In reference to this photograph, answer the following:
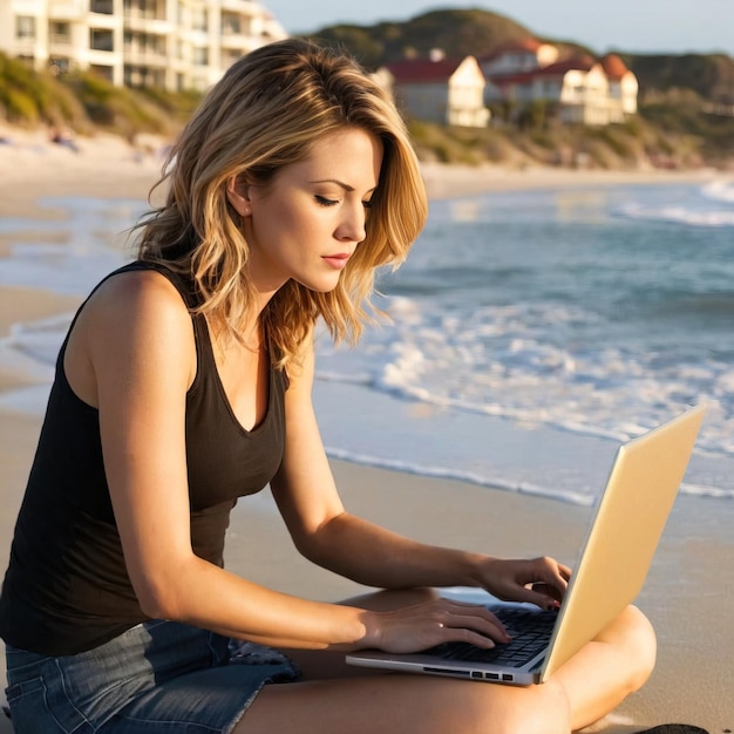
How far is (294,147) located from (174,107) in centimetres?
3754

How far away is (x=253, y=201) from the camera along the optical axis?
2117 millimetres

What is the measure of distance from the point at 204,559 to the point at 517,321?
6.78 meters

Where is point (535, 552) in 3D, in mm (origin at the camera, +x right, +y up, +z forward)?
(487, -537, 3674)

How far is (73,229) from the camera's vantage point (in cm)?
1401

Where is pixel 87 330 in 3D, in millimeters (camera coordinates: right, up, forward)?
(-429, 57, 1949)

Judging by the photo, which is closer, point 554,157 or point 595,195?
point 595,195

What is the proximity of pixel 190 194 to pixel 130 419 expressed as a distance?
0.44 metres

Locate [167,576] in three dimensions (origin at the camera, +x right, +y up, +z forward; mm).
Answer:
(-300, -314, 1906)

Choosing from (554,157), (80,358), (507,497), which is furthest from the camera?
(554,157)

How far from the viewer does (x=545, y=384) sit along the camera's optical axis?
20.8 feet

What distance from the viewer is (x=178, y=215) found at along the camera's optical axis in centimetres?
217

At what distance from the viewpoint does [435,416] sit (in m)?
5.38

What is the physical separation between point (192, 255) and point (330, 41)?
2.49ft

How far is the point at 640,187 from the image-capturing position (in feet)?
150

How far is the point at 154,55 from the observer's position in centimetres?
4928

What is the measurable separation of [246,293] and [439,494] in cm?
213

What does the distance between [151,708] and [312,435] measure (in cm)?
65

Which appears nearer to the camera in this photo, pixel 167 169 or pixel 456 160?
pixel 167 169

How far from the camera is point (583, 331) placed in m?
8.60

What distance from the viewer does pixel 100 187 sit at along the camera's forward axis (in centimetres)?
2283

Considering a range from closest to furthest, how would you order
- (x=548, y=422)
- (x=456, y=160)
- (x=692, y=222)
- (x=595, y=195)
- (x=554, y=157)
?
(x=548, y=422)
(x=692, y=222)
(x=595, y=195)
(x=456, y=160)
(x=554, y=157)

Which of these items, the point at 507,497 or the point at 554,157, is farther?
the point at 554,157
